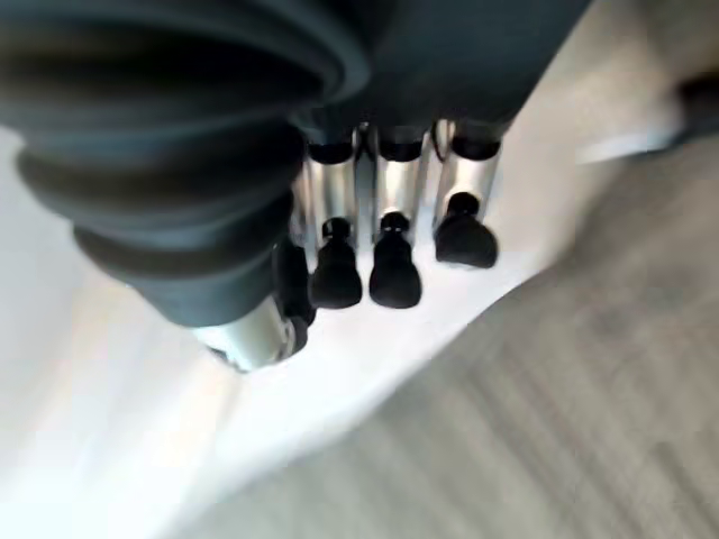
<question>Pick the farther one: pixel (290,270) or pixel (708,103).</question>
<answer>pixel (708,103)</answer>
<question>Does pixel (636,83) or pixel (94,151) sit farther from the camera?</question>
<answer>pixel (636,83)</answer>
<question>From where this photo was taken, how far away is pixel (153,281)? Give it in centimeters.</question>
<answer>6.4 centimeters</answer>
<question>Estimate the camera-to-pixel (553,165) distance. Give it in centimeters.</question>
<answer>19.1 centimeters</answer>
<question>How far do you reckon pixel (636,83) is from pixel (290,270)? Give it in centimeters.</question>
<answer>18.7 centimeters</answer>
